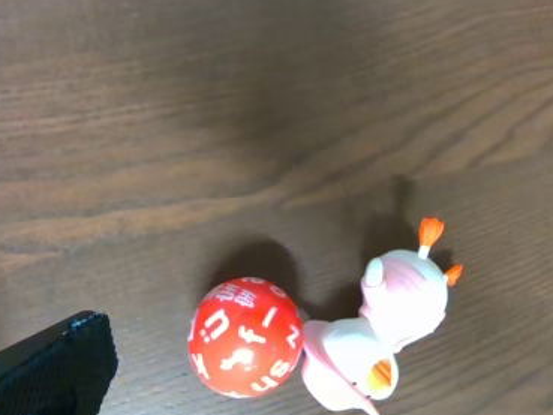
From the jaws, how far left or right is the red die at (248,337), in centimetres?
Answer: left: 4.5 centimetres
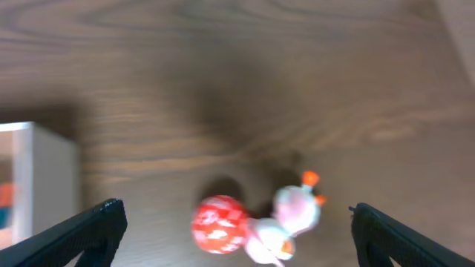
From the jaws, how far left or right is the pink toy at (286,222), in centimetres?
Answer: right: 6.0 centimetres
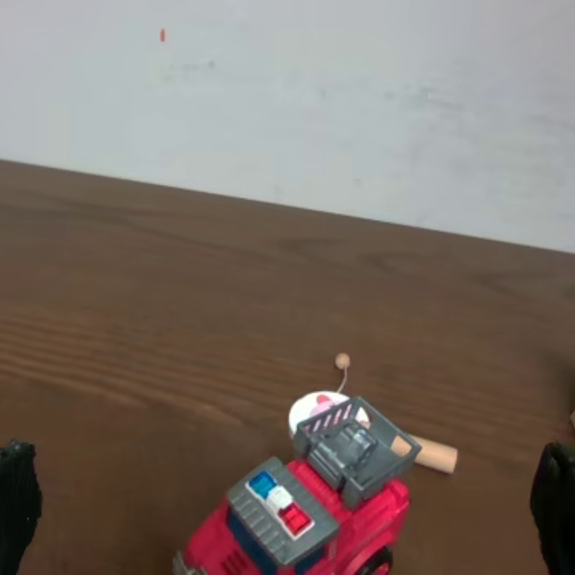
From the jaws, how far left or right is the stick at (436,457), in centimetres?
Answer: right: 9.3 centimetres
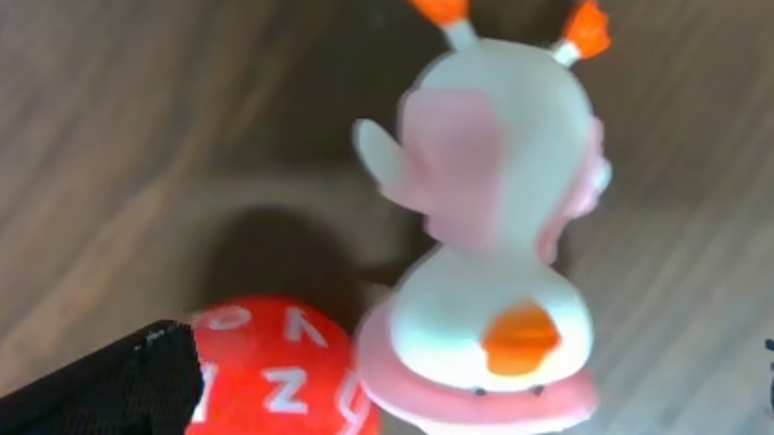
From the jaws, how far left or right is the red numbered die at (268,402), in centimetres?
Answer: left: 4.9 centimetres
